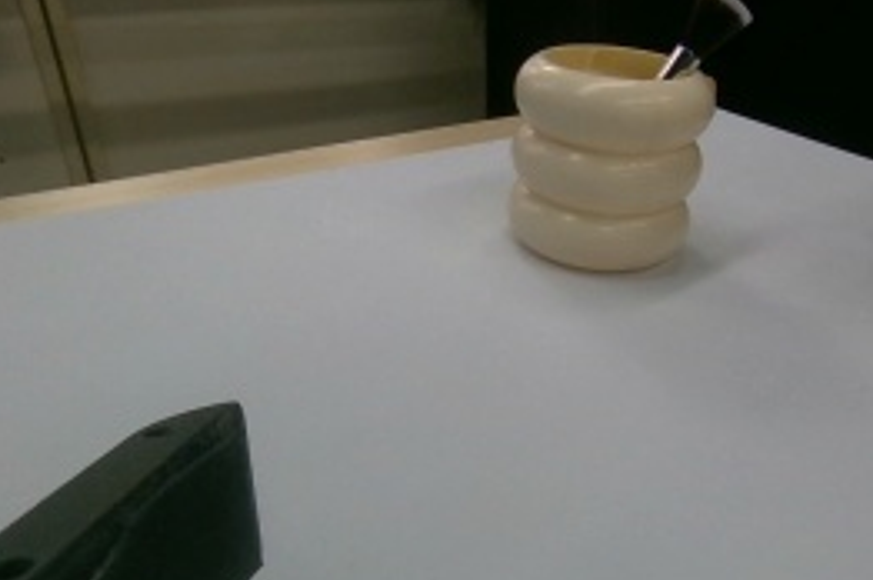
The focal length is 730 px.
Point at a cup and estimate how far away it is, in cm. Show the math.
Location: (608, 158)
Edge pixels: (513, 152), (700, 162)
Size in the image = √((700 - 513)² + (162 - 152)²) = 187 px
Real size ≈ 9.6 cm
Depth = focal length × real size / size in the image = 730 × 9.6 / 187 = 37.5 cm
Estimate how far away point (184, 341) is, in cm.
30.6
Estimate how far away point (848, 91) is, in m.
1.009
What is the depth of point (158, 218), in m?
0.401
